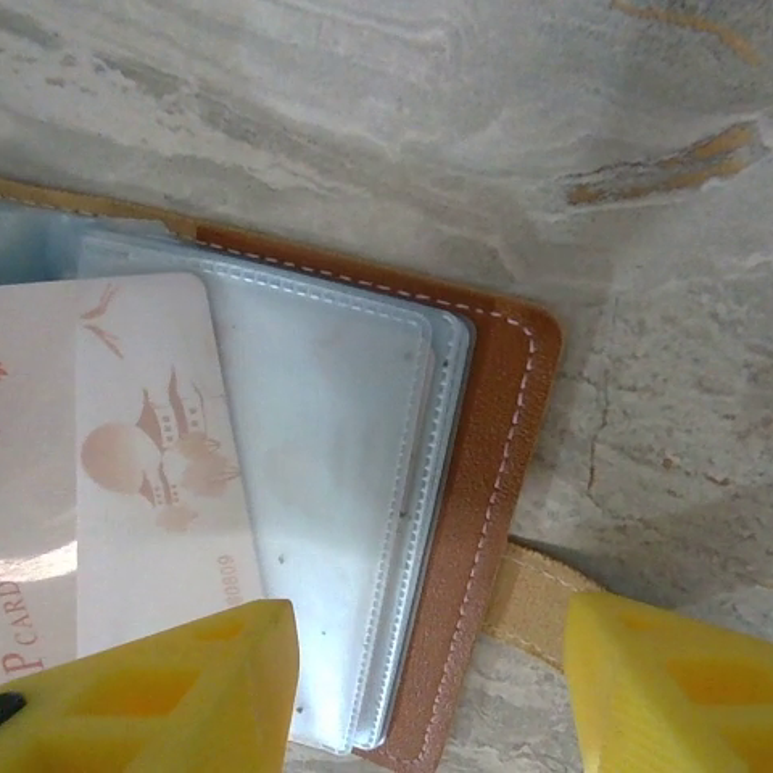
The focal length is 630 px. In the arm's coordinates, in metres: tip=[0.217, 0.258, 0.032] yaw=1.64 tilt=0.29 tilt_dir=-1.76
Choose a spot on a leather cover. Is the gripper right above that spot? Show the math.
Leather cover: at (516, 350)
Where the gripper would land: (455, 561)
Gap right in the image ≈ 0.009 m
Gap up in the image ≈ 0.037 m
Image right, in the arm's axes = (cos(yaw), sin(yaw)) = (cos(1.64), sin(1.64)) = (-0.069, 0.998)
Image up, in the arm's axes = (-sin(yaw), cos(yaw)) = (-0.998, -0.069)
Move = gap right * image right + gap up * image up = 0.009 * (-0.069, 0.998) + 0.037 * (-0.998, -0.069) = (-0.038, 0.006) m
Target = tip + move = (0.217, 0.258) + (-0.038, 0.006) = (0.179, 0.264) m
Distance to move = sqrt((-0.038)^2 + 0.006^2) = 0.038 m
Lined up (within 0.02 m)? 0.038 >= 0.02, so no
